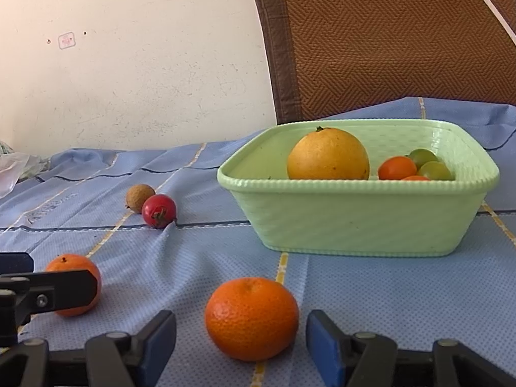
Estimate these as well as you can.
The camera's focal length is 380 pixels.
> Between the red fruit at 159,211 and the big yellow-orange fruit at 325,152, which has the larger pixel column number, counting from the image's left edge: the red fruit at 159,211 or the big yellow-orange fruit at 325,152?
the big yellow-orange fruit
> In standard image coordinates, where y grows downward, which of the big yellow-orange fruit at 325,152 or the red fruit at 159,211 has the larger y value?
the red fruit
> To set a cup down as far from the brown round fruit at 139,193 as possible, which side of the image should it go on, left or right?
right
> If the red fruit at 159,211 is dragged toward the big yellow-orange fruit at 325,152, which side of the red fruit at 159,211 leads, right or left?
right
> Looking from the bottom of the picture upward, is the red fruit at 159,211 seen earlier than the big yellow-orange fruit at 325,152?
yes
